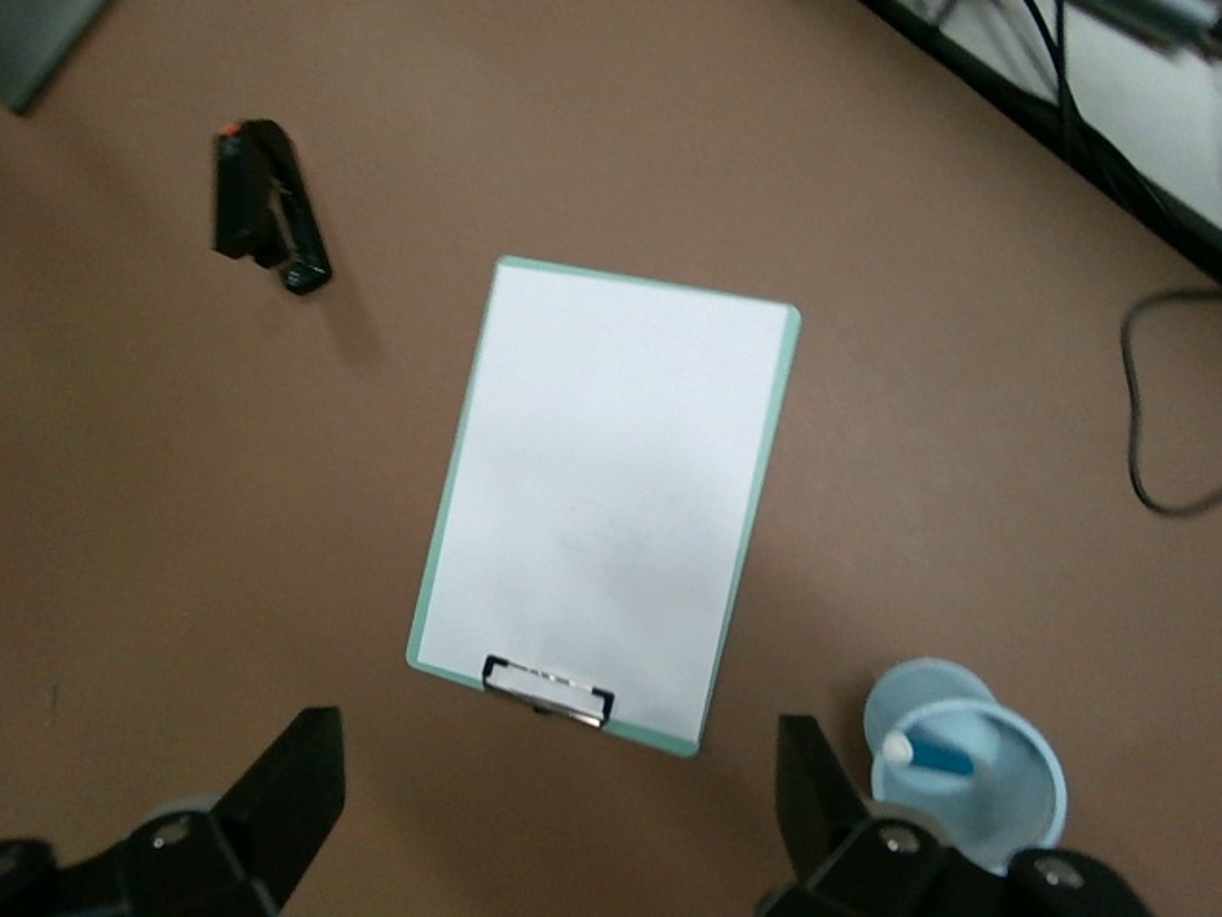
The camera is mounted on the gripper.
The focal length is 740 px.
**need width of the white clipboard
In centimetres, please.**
Approx. 22.3 centimetres

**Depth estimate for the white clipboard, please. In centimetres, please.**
Approx. 51.6 centimetres

